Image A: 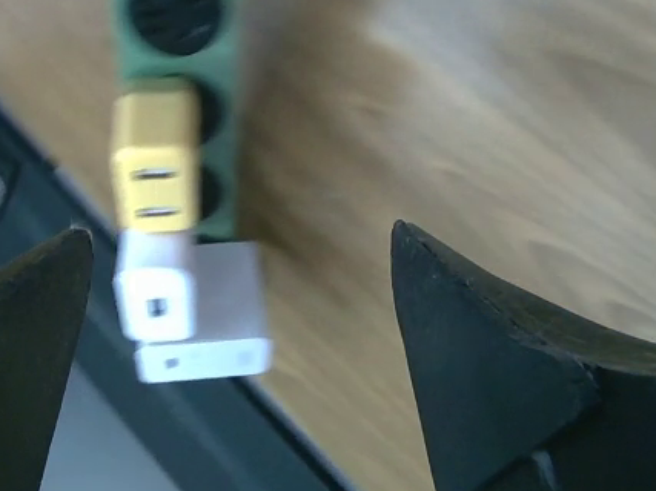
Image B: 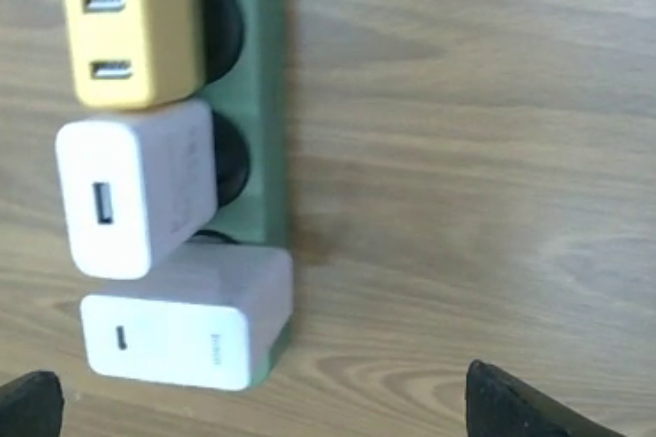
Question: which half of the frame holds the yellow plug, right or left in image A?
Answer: Left

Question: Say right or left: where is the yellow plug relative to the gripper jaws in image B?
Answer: Left

